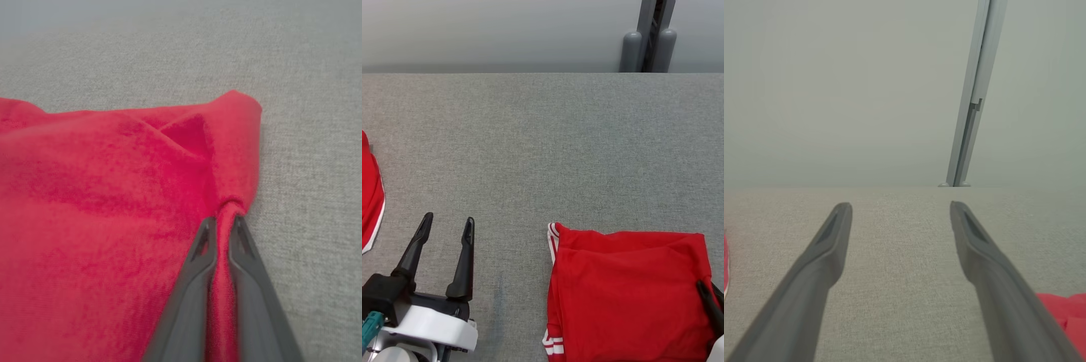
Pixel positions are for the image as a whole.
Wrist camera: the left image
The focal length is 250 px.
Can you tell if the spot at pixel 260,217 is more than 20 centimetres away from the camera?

no

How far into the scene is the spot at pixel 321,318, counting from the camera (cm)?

around 6.5 centimetres

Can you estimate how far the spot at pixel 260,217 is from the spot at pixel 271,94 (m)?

around 0.077 metres

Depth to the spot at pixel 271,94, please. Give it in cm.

around 13.3 centimetres

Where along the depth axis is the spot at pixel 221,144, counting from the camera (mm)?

around 103 millimetres

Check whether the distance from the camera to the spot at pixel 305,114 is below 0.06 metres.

no

